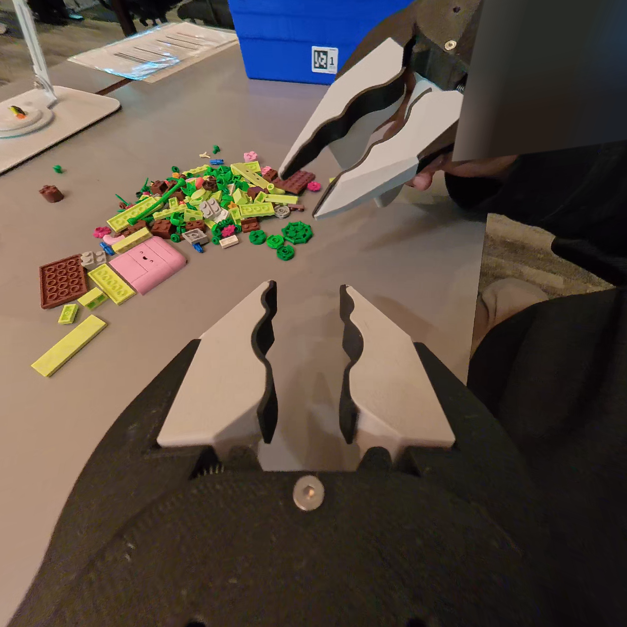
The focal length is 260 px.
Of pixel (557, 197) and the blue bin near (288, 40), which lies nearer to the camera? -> Pixel (557, 197).
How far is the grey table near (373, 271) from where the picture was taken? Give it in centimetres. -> Roughly 23.2 cm.
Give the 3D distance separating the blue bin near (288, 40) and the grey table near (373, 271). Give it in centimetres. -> Roughly 41.9 cm.
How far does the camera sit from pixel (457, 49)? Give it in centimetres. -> Roughly 14.4 cm.
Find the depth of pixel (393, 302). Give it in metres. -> Roughly 0.215 m.
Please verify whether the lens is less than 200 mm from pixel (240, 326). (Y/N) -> Y.
